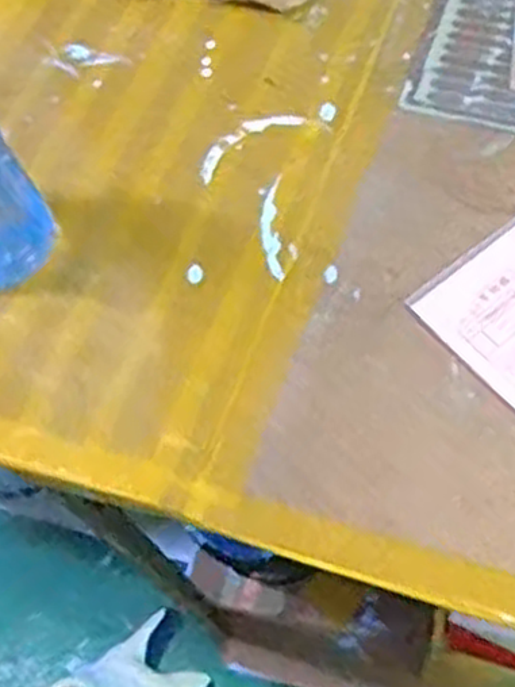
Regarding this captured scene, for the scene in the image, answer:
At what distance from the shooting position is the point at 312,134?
24.36 inches

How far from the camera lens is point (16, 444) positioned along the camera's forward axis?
530 millimetres

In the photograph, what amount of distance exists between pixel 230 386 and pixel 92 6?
1.135 feet

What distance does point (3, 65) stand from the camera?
69.4cm

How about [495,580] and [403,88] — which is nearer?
[495,580]

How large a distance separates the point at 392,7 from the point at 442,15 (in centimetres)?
3.7

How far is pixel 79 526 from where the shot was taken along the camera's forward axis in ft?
4.50

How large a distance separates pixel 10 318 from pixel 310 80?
0.26 m

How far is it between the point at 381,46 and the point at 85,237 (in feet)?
0.82

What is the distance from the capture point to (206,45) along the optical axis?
664mm

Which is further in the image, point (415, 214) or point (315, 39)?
point (315, 39)

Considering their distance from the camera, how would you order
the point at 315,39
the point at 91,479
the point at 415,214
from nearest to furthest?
the point at 91,479, the point at 415,214, the point at 315,39

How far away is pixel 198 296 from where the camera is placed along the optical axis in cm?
56.1

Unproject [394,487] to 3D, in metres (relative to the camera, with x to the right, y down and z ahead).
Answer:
(0.074, 0.077, 0.491)

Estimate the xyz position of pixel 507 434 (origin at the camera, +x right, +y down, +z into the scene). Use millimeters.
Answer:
(137, 50, 495)

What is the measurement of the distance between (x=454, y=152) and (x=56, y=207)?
262mm

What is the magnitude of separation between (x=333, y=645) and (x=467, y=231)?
2.366 feet

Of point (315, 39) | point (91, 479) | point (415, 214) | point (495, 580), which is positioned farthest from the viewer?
point (315, 39)

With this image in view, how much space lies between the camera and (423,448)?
49.9 centimetres

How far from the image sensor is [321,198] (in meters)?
0.59

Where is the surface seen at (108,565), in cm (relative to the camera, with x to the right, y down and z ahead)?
(-21.5, 32.4, 137.3)

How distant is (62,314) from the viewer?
1.867 feet
